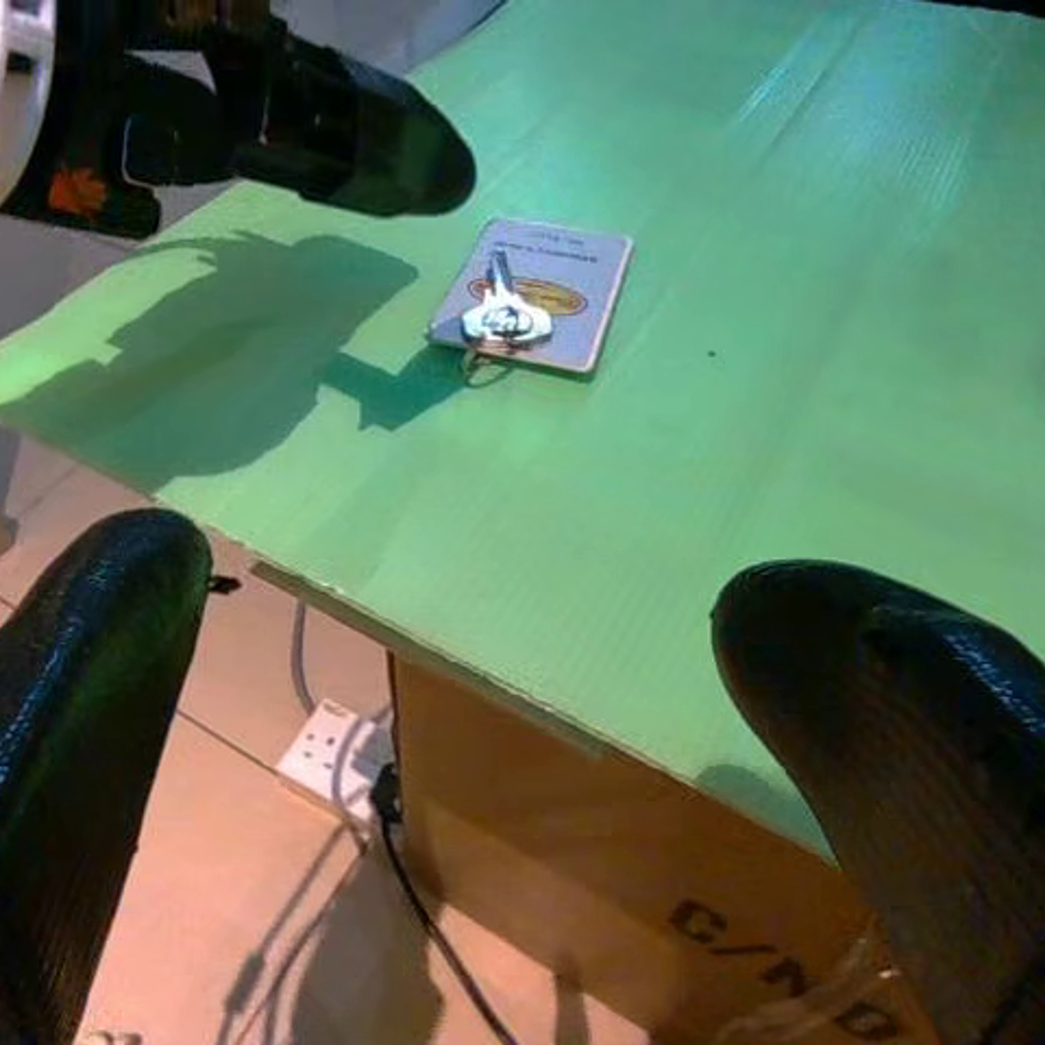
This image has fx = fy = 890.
**What's the depth of the small card in this frame (millimetres)? Roughly is fine. Answer in a sentence.**
The distance from the camera to the small card is 285 mm.

**Give me the width of the wall socket, please. Give it in millimetres. Roughly is fine. Tell me briefly.**
Edge to edge, the wall socket spans 81 mm.

**Compute the norm of the vector from the silver key at (506, 321) to the wall socket at (332, 763). Give it in millimetres. Roughly is fine. Answer in a sentence.**
The distance separating the silver key at (506, 321) and the wall socket at (332, 763) is roughly 600 mm.

**Which lies at a shorter distance from the camera: the silver key or the wall socket? Answer in a sentence.**
Between the wall socket and the silver key, the nearer to the camera turns out to be the silver key.

